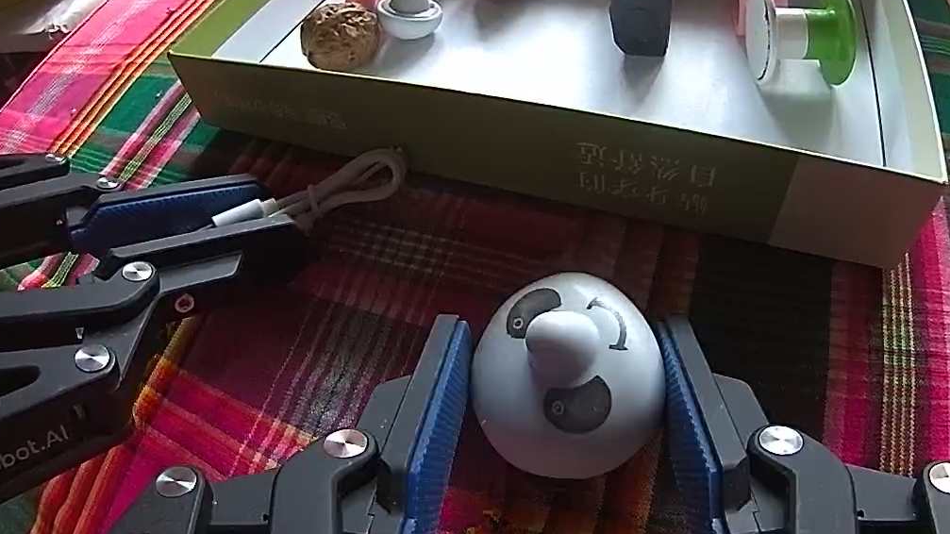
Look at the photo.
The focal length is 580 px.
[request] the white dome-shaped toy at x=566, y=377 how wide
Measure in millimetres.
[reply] 38 mm
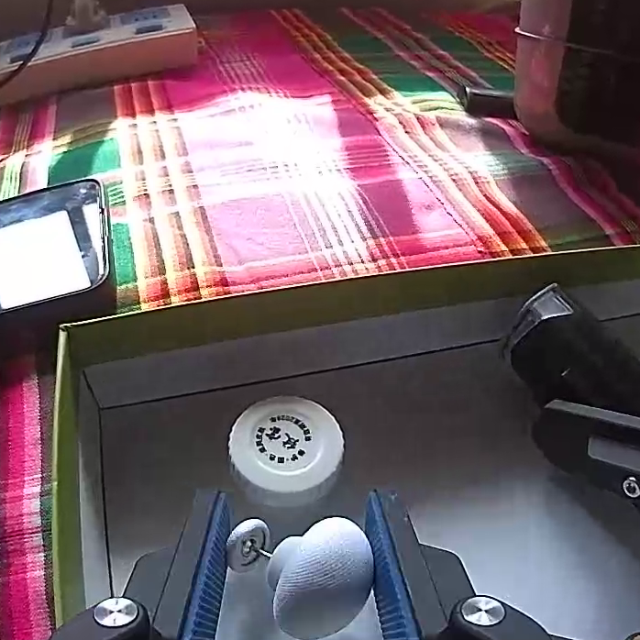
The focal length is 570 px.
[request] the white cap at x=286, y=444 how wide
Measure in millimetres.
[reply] 26 mm
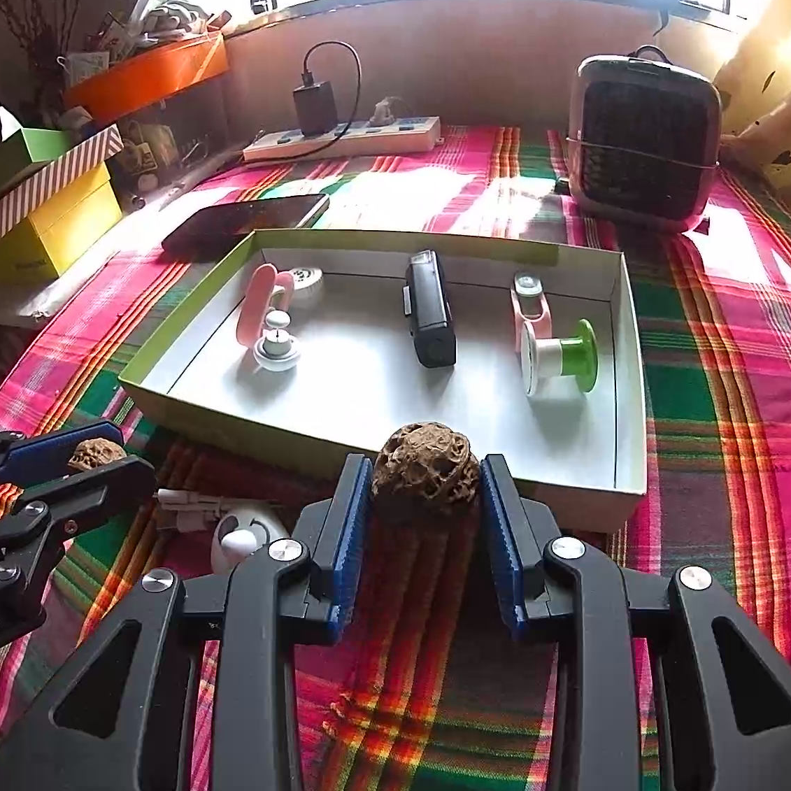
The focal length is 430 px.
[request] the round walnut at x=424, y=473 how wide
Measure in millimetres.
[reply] 28 mm
